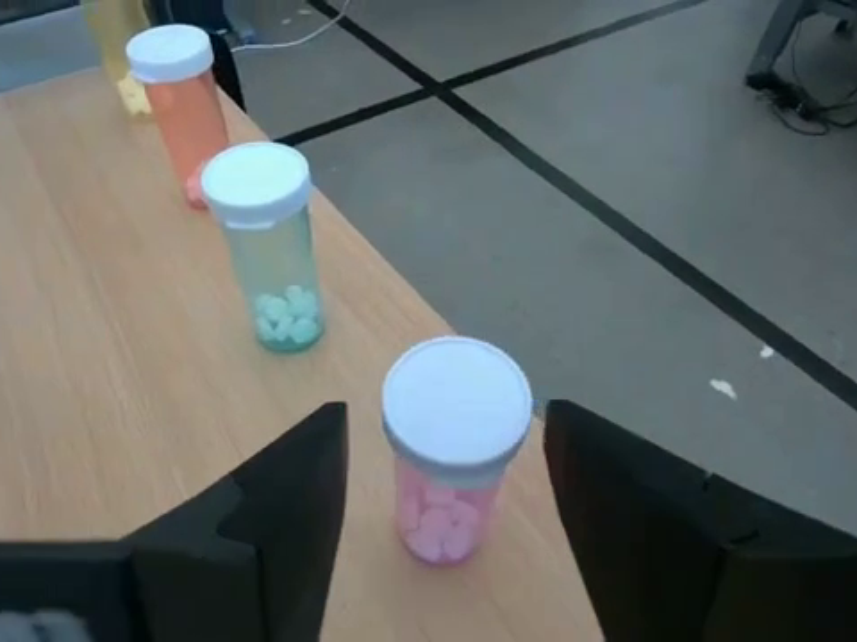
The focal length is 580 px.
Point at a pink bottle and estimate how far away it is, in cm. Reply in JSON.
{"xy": [452, 444], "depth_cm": 9.5}
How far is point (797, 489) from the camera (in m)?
1.173
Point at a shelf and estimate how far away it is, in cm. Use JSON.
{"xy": [13, 321], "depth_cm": 19.5}
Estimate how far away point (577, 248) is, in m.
1.636
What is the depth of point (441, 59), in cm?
234.8
